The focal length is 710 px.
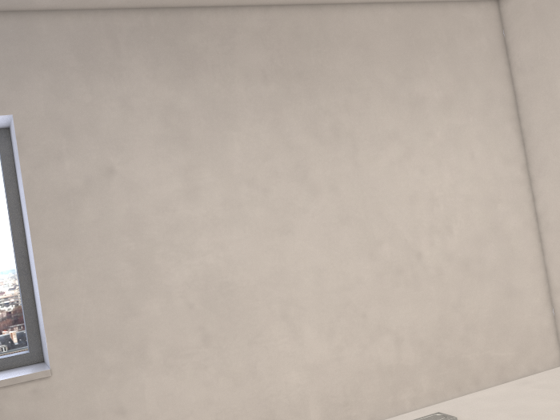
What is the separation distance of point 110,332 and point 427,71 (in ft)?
9.28

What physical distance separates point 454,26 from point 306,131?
1492mm

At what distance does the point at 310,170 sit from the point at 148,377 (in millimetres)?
1641

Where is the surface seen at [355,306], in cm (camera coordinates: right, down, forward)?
(50, 63, 467)

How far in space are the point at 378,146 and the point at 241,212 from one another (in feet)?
3.64

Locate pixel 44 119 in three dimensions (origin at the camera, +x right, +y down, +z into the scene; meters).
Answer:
(-1.33, -0.51, 4.00)

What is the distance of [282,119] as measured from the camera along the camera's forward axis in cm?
458

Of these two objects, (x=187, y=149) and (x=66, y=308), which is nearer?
(x=66, y=308)

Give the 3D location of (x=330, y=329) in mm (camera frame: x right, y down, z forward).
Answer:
(328, 769, 4589)

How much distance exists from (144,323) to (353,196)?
1605mm

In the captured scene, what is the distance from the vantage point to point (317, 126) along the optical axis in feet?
15.4

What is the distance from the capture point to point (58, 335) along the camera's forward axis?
3928mm

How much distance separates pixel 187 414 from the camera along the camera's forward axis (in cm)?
417

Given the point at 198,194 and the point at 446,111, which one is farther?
the point at 446,111

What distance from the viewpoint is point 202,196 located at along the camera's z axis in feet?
14.2

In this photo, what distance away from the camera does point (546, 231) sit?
17.3 ft

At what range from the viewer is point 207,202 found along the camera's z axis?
14.2 feet

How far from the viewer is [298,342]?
177 inches

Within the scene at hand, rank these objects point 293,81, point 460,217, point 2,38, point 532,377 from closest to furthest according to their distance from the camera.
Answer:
1. point 532,377
2. point 2,38
3. point 293,81
4. point 460,217

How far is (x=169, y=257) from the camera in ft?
13.8

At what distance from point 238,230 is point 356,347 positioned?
1.11 m

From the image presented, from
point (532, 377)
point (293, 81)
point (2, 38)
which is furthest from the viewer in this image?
point (293, 81)
